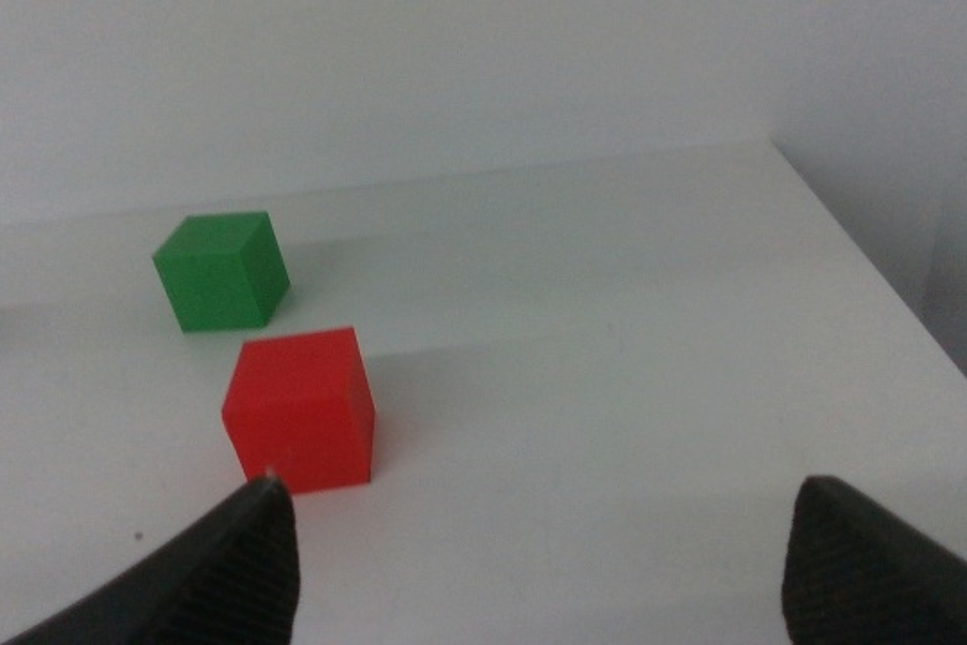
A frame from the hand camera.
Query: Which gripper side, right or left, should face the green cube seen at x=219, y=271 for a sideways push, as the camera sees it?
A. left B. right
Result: A
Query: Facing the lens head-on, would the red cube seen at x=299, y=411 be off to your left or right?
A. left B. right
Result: B
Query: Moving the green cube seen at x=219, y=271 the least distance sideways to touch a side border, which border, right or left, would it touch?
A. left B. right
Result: A
